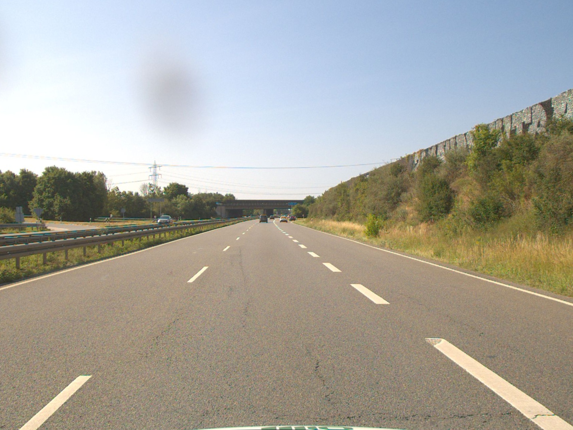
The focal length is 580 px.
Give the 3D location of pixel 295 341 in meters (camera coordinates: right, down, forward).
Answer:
(0.11, 1.48, 7.12)

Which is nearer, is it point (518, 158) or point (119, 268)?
point (119, 268)

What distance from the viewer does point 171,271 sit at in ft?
52.3

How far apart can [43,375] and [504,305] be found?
7.81m

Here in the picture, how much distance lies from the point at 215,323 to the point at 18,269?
1003cm

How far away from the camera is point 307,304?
10.2 m

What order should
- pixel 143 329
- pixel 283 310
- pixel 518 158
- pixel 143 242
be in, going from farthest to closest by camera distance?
pixel 143 242
pixel 518 158
pixel 283 310
pixel 143 329

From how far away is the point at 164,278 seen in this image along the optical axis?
1437cm

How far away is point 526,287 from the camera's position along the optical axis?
1285 cm

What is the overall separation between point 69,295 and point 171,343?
4973mm

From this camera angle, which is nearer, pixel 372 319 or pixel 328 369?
pixel 328 369

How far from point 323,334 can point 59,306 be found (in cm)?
498

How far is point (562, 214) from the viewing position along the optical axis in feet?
67.1

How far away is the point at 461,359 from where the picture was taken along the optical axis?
20.5 feet

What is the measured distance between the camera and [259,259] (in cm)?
2070

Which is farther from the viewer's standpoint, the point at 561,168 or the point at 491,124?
the point at 491,124

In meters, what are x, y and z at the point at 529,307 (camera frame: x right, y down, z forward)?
(4.26, 1.56, 10.24)

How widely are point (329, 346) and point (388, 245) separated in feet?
74.6

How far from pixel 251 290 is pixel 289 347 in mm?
5257

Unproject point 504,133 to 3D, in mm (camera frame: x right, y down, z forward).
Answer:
(13575, -4822, 36252)

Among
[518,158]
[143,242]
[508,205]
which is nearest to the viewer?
[508,205]

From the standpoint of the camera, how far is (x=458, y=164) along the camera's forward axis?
130 ft

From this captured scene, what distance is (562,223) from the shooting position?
20245mm
